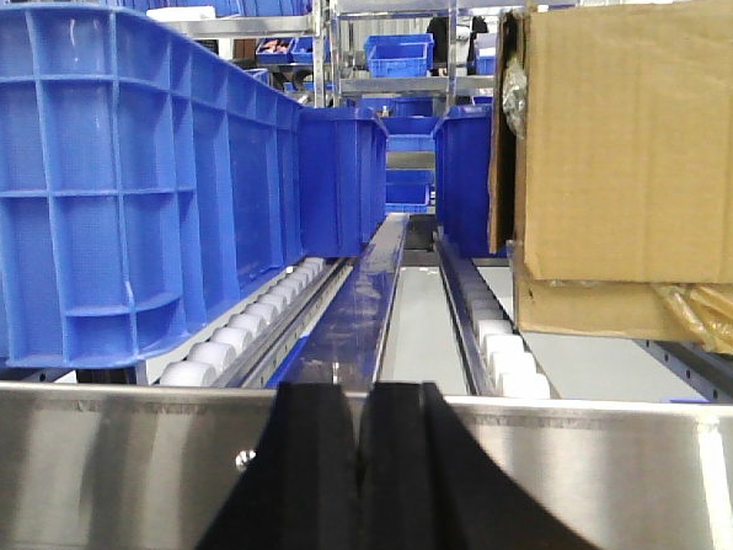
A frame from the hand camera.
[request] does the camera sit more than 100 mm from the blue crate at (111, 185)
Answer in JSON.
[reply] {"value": true}
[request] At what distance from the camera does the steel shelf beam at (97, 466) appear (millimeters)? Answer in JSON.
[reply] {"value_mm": 218}
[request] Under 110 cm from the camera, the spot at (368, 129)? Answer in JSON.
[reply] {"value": true}
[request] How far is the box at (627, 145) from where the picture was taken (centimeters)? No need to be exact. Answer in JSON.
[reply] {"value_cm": 35}
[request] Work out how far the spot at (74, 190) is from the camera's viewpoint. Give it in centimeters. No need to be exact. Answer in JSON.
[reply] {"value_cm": 27}
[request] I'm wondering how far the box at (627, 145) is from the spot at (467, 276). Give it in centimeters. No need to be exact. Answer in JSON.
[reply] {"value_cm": 26}
